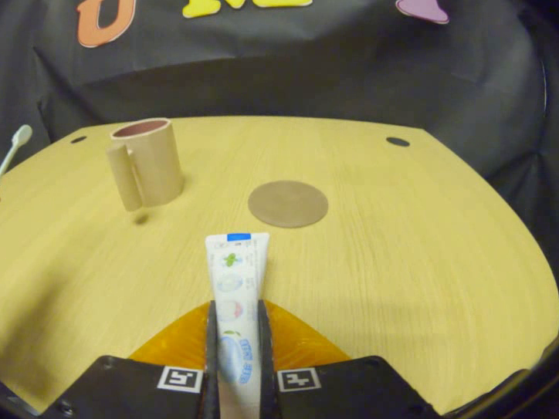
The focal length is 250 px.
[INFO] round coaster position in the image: (287, 203)
